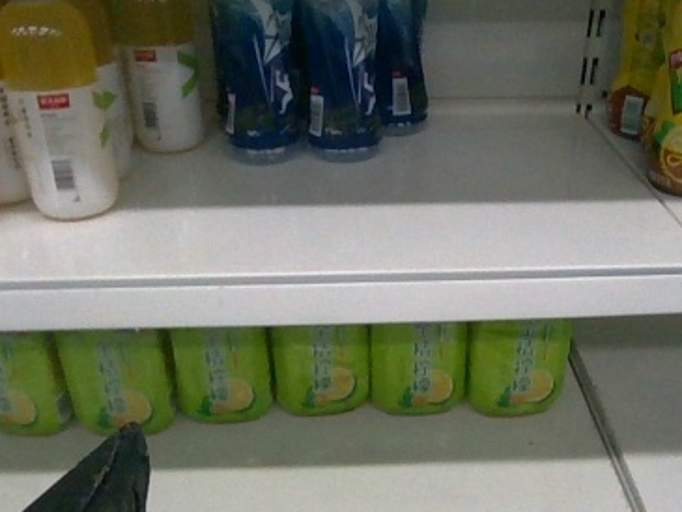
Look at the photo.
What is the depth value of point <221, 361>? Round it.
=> 72 centimeters
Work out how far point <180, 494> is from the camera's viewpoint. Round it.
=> 69 centimeters
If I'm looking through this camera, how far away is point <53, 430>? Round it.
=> 76 centimeters
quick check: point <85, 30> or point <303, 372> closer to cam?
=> point <85, 30>
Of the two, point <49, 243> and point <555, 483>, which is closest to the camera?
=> point <49, 243>
